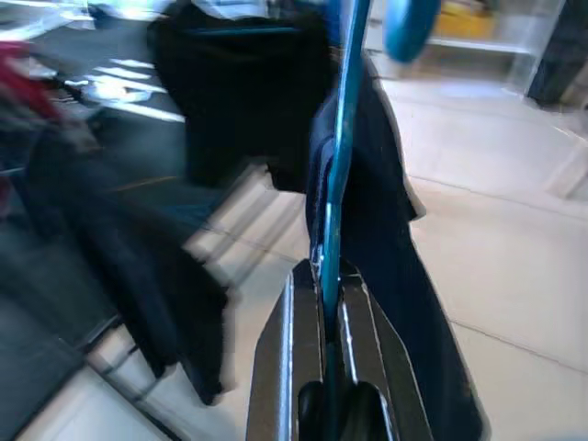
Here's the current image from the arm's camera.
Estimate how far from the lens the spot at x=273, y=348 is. about 7.2 cm
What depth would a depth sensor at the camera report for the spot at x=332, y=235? about 9.1 cm
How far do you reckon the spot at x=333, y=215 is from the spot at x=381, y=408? about 4.8 cm
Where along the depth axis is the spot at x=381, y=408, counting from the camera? about 6.4 cm
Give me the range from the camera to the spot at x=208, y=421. about 86.2 cm
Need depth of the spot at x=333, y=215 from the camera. about 9.8 cm
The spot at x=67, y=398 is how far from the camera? about 95.1 cm
